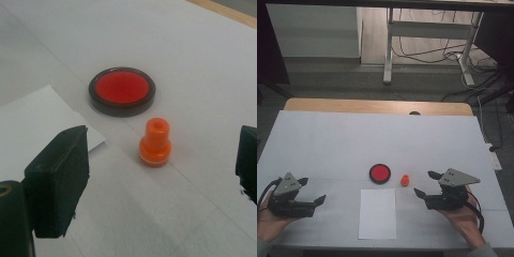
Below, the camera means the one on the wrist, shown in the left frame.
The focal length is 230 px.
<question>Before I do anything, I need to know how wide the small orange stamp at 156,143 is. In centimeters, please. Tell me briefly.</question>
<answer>The small orange stamp at 156,143 measures 2.4 cm across.</answer>
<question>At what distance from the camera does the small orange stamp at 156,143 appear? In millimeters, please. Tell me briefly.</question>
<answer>From the viewpoint of this photo, the small orange stamp at 156,143 is 175 mm away.</answer>
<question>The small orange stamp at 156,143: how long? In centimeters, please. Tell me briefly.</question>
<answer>The real-world length of the small orange stamp at 156,143 comes to approximately 3.9 cm.</answer>
